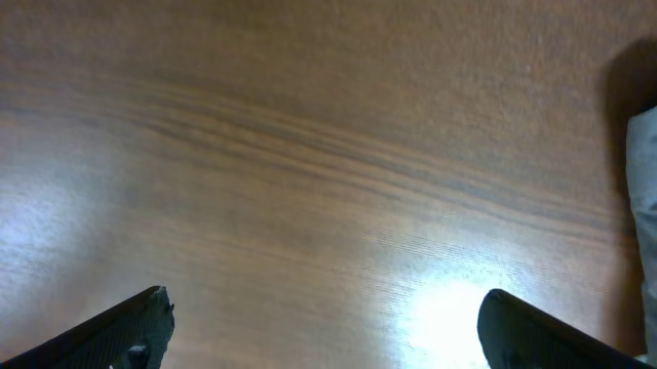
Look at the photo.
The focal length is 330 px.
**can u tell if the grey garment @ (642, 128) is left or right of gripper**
Right.

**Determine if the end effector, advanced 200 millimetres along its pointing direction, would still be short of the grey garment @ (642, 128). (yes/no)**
No.

